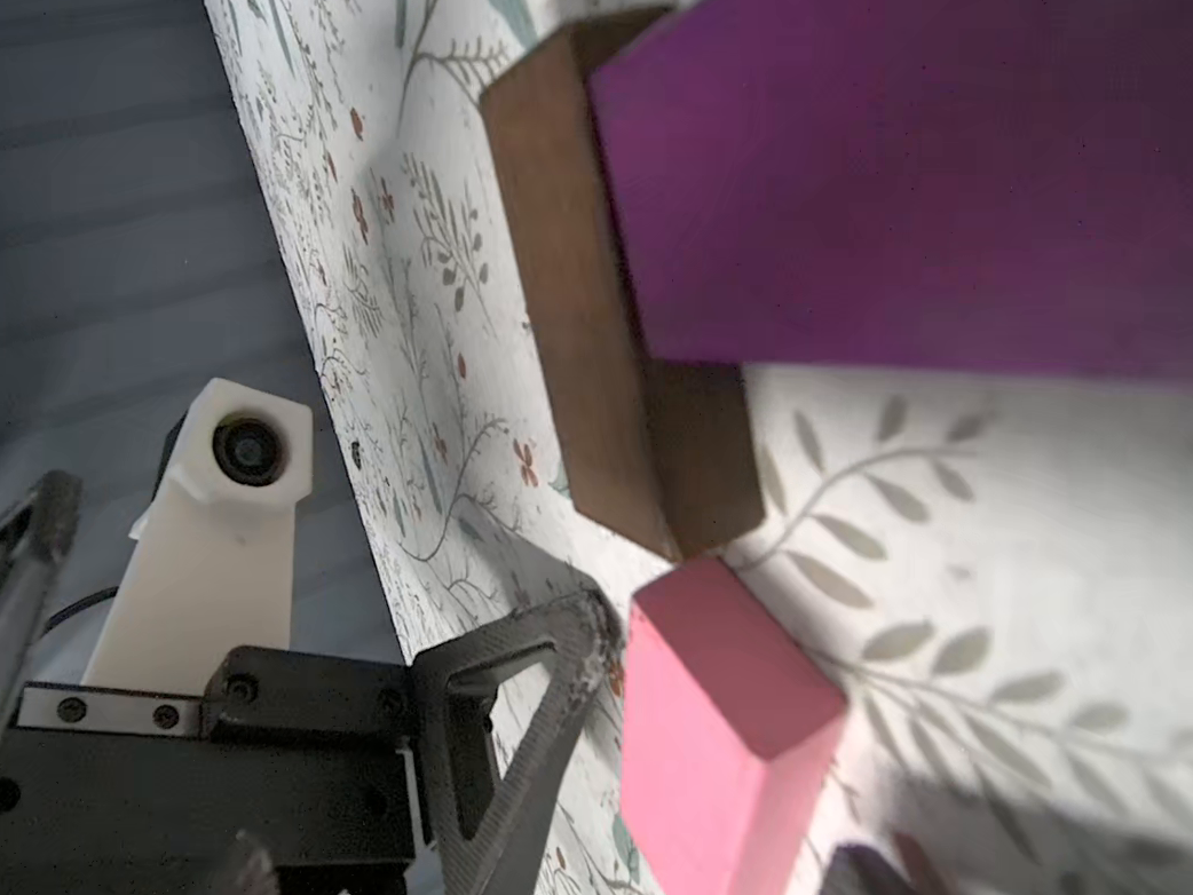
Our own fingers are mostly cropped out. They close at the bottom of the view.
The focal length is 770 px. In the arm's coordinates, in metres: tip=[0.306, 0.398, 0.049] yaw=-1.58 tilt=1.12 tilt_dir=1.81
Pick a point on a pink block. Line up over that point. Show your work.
Pink block: at (733, 713)
Going straight down, the gripper lands at: (709, 805)
Gap right in the image ≈ -0.001 m
Gap up in the image ≈ 0.017 m
Image right, in the arm's axes = (cos(yaw), sin(yaw)) = (cos(-1.58), sin(-1.58)) = (-0.009, -1.000)
Image up, in the arm's axes = (-sin(yaw), cos(yaw)) = (1.000, -0.009)
Move = gap right * image right + gap up * image up = -0.001 * (-0.009, -1.000) + 0.017 * (1.000, -0.009) = (0.017, 0.001) m
Target = tip + move = (0.306, 0.398) + (0.017, 0.001) = (0.323, 0.399) m
Distance to move = sqrt(0.017^2 + 0.001^2) = 0.017 m
Lined up already (within 0.02 m)? 0.017 < 0.02, so yes
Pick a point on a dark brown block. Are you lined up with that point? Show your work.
Dark brown block: at (656, 427)
Going straight down, the gripper lands at: (709, 805)
Gap right in the image ≈ -0.023 m
Gap up in the image ≈ 0.043 m
Image right, in the arm's axes = (cos(yaw), sin(yaw)) = (cos(-1.58), sin(-1.58)) = (-0.009, -1.000)
Image up, in the arm's axes = (-sin(yaw), cos(yaw)) = (1.000, -0.009)
Move = gap right * image right + gap up * image up = -0.023 * (-0.009, -1.000) + 0.043 * (1.000, -0.009) = (0.043, 0.023) m
Target = tip + move = (0.306, 0.398) + (0.043, 0.023) = (0.349, 0.421) m
Distance to move = sqrt(0.043^2 + 0.023^2) = 0.049 m
Lined up (within 0.02 m)? 0.049 >= 0.02, so no
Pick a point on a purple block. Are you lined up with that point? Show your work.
Purple block: at (1091, 112)
Going straight down, the gripper lands at: (709, 805)
Gap right in the image ≈ 0.013 m
Gap up in the image ≈ 0.087 m
Image right, in the arm's axes = (cos(yaw), sin(yaw)) = (cos(-1.58), sin(-1.58)) = (-0.009, -1.000)
Image up, in the arm's axes = (-sin(yaw), cos(yaw)) = (1.000, -0.009)
Move = gap right * image right + gap up * image up = 0.013 * (-0.009, -1.000) + 0.087 * (1.000, -0.009) = (0.087, -0.014) m
Target = tip + move = (0.306, 0.398) + (0.087, -0.014) = (0.393, 0.384) m
Distance to move = sqrt(0.087^2 + (-0.014)^2) = 0.088 m
Lined up (within 0.02 m)? 0.088 >= 0.02, so no
